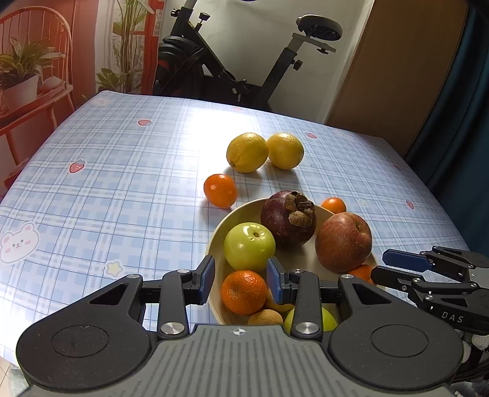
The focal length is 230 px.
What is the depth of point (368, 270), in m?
0.204
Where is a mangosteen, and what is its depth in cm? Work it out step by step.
Location: (287, 218)
Edges: (272, 195), (308, 240)
Size in the image = √((308 - 272)² + (240 - 195)²) = 58 px
True size ≈ 5.9 cm
Depth = focal length · true size / size in the image = 230 · 5.9 / 58 = 23.4 cm
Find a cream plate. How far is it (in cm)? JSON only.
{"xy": [218, 235], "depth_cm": 21.2}
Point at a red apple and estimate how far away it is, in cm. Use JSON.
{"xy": [344, 241], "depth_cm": 20.5}
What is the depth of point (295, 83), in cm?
120.3
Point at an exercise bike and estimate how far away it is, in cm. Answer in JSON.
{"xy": [225, 73], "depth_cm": 83.1}
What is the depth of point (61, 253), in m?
0.177
